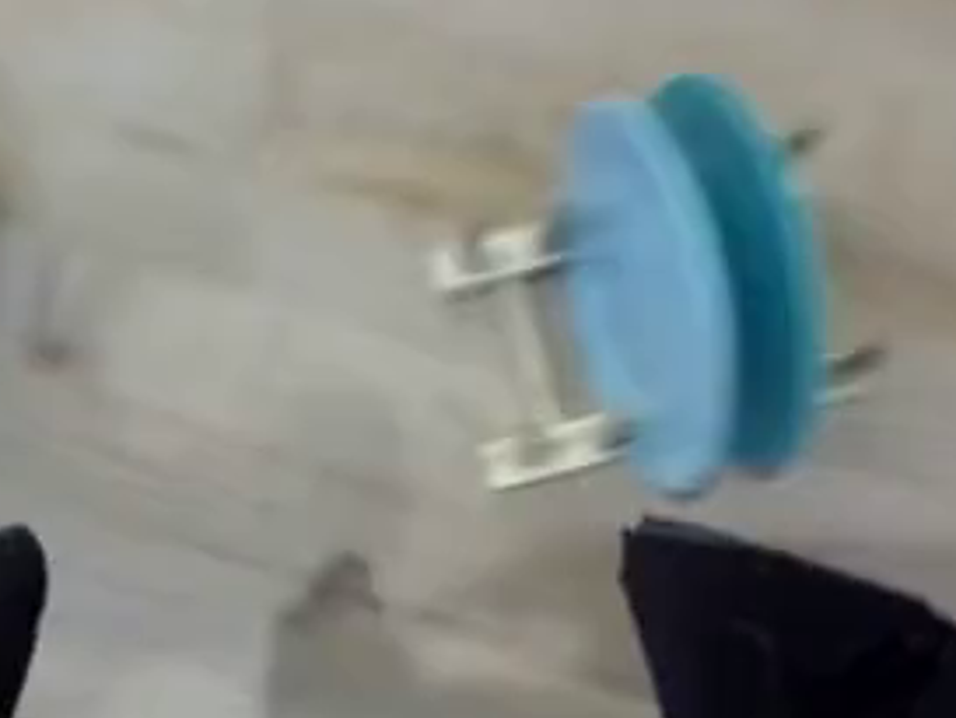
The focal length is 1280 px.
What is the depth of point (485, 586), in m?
0.425
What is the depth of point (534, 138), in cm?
44.3
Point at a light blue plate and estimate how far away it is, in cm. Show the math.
Position in the image: (646, 281)
Edge pixels: (616, 99), (682, 493)
Size in pixels = √((682 - 616)² + (493 - 99)²) = 399 px
True size ≈ 11.0 cm
Depth = focal length · true size / size in pixels = 1280 · 11.0 / 399 = 35.3 cm
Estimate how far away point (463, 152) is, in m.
0.445
